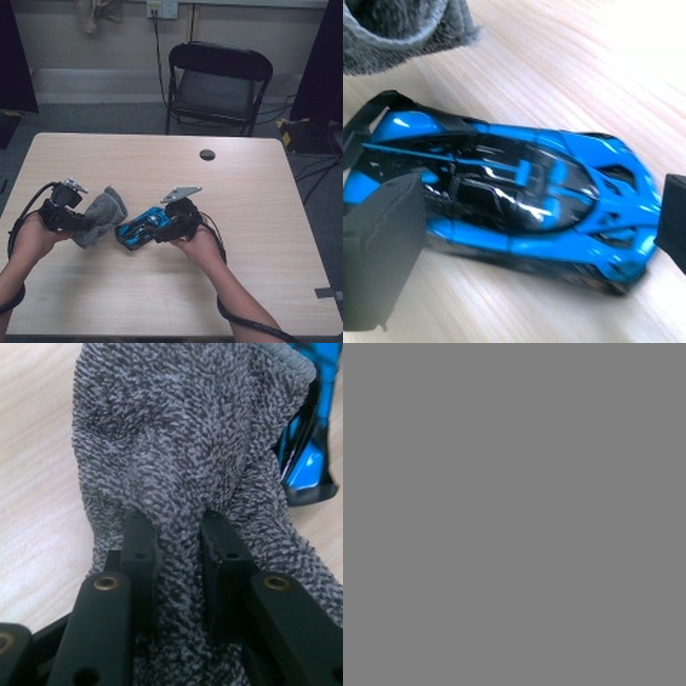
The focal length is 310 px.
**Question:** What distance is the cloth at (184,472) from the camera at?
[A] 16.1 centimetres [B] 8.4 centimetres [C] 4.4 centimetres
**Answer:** B

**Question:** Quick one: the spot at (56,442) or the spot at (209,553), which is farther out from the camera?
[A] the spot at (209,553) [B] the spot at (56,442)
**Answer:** B

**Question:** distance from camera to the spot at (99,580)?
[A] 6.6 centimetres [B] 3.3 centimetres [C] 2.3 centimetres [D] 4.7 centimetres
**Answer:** A

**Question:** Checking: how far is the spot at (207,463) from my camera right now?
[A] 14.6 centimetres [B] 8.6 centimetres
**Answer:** B

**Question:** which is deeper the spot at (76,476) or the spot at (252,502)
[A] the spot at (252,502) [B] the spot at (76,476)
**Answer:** B

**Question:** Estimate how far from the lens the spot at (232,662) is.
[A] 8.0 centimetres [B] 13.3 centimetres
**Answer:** A

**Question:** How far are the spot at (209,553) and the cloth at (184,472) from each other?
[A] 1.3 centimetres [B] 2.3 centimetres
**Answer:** B

